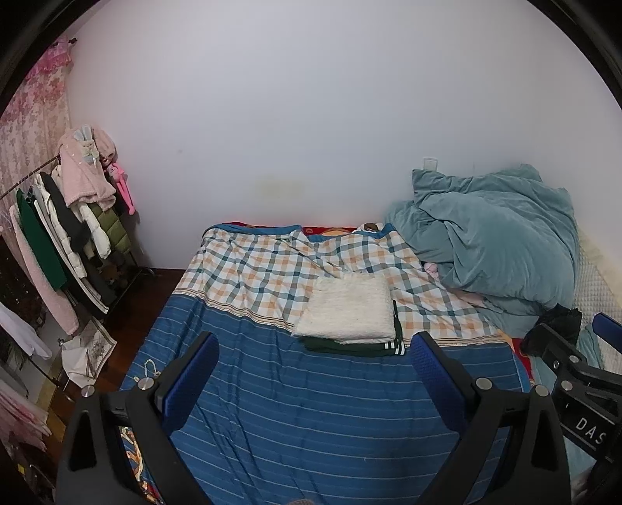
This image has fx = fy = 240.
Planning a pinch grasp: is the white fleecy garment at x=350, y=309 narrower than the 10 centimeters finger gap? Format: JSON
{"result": false}
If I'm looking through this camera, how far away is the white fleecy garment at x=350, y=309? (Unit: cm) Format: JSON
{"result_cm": 83.6}
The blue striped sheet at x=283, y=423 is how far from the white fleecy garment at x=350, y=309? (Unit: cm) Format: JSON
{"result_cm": 45.3}
